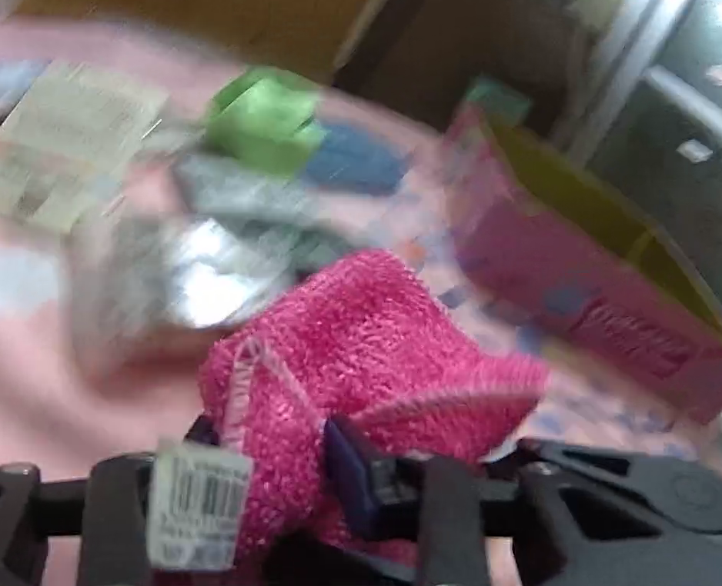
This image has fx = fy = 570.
- sensor-to-surface at (170, 52) distance: 46.6 cm
- the surface at (228, 275) distance from the surface at (133, 354): 5.7 cm
- depth separation the surface at (134, 402) to the surface at (657, 228): 55.0 cm
- the surface at (388, 80)-the surface at (228, 275) closer to camera: the surface at (228, 275)
